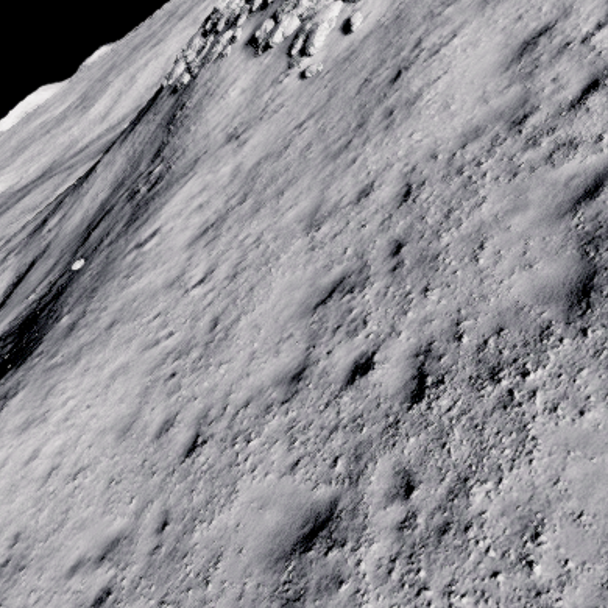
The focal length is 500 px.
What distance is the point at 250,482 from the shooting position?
7.11 meters

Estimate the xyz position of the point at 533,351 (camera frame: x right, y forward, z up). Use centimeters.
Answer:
(270, 592, -58)

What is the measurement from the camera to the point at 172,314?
38.3 feet

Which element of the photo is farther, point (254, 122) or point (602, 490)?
point (254, 122)

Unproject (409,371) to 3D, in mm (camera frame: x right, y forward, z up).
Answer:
(1422, 6767, -943)

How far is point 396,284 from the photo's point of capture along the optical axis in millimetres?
7978

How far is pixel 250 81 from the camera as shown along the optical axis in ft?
59.2

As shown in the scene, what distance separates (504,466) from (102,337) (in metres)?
10.6

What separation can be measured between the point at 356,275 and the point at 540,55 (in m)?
5.08

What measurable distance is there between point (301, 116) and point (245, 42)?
27.4 ft

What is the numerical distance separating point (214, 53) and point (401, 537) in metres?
21.7

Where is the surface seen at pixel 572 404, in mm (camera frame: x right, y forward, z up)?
(2832, 5273, -1079)

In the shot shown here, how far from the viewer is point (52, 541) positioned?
8.76 metres

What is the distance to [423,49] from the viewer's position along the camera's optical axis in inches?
470

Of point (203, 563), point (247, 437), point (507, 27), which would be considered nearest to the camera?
point (203, 563)

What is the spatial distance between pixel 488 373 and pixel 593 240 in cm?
215

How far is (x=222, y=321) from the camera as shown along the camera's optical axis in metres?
10.3

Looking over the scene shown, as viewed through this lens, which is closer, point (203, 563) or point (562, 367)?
point (562, 367)

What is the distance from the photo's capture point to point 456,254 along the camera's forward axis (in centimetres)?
763

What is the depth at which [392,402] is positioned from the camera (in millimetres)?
6601

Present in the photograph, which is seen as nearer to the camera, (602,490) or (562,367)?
(602,490)

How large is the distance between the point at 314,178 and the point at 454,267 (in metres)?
5.10

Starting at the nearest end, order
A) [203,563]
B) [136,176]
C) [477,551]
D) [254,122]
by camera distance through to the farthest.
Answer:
[477,551]
[203,563]
[254,122]
[136,176]
